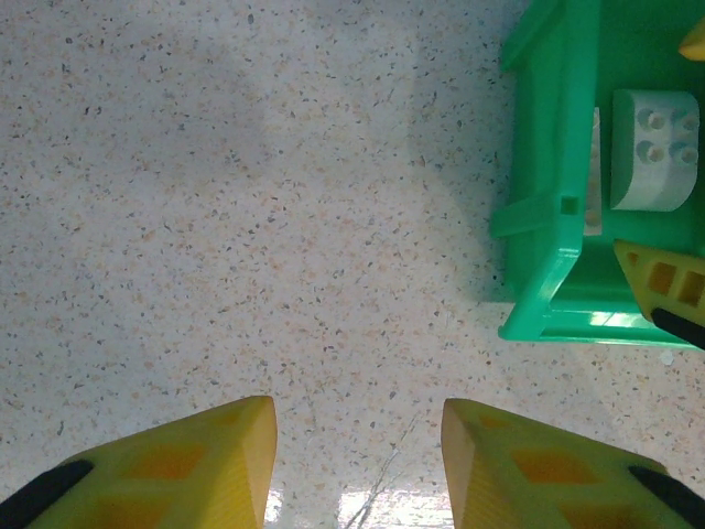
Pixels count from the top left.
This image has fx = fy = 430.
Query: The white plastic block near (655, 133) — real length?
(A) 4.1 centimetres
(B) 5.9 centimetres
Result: (B) 5.9 centimetres
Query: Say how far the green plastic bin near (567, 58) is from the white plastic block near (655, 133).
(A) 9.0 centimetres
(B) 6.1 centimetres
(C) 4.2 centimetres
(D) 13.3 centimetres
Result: (A) 9.0 centimetres
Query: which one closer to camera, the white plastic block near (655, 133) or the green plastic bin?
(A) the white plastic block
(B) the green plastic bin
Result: (B) the green plastic bin
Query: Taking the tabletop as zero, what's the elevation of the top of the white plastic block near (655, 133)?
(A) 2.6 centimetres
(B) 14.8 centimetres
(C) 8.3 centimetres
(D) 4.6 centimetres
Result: (A) 2.6 centimetres
